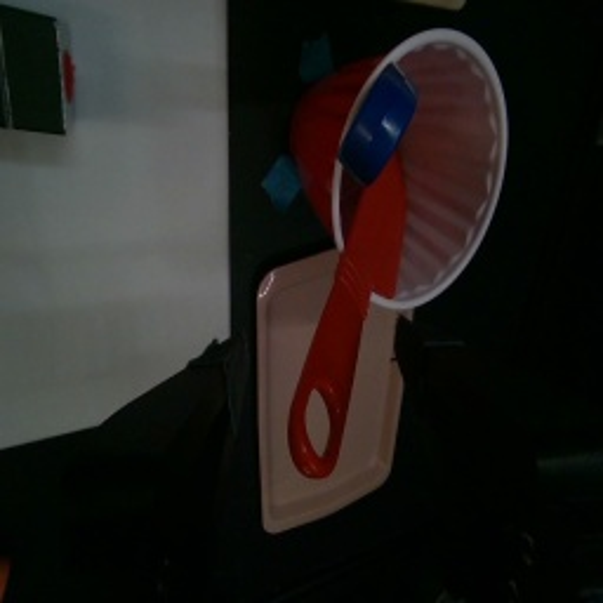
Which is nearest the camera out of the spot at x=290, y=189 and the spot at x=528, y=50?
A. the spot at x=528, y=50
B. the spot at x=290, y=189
B. the spot at x=290, y=189
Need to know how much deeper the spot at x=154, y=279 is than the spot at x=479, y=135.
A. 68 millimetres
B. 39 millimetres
A. 68 millimetres
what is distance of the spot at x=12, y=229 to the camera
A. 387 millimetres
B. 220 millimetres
B. 220 millimetres
